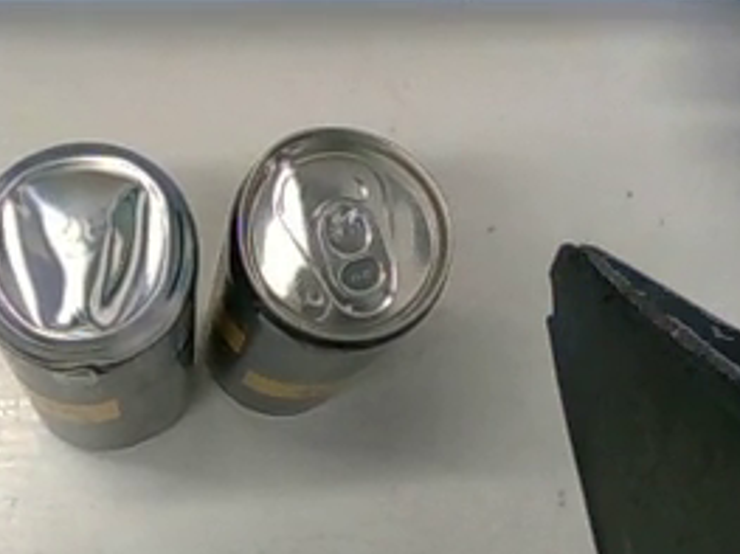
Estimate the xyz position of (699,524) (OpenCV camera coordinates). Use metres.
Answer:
(0.029, 0.022, 0.104)

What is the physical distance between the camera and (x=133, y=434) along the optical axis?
364 millimetres

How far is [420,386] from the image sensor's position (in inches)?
16.57

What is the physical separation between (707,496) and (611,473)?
1.10 inches

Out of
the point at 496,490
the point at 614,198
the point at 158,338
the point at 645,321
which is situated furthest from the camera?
the point at 614,198

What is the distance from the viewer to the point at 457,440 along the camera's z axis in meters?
0.418

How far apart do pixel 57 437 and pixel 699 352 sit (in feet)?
1.038

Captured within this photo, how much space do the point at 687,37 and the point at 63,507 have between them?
326 mm

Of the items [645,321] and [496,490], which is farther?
[496,490]

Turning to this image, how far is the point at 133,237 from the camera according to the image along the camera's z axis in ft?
0.852

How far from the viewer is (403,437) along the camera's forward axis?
0.414 meters

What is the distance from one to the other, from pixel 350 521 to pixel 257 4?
20.8 cm

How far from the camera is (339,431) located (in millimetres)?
409

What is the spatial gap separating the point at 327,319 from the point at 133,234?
0.051m

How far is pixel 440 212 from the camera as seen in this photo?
0.927 feet

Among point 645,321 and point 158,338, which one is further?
point 158,338

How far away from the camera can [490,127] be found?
1.497 feet

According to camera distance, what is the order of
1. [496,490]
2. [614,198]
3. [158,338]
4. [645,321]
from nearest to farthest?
[645,321]
[158,338]
[496,490]
[614,198]

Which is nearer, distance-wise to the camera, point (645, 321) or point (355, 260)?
point (645, 321)

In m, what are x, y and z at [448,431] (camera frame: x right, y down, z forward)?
(0.028, 0.056, 0.419)

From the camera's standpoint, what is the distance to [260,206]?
0.271 m

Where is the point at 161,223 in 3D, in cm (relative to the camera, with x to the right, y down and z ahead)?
(-5.0, -1.3, 26.2)

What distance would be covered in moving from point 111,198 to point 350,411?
174mm
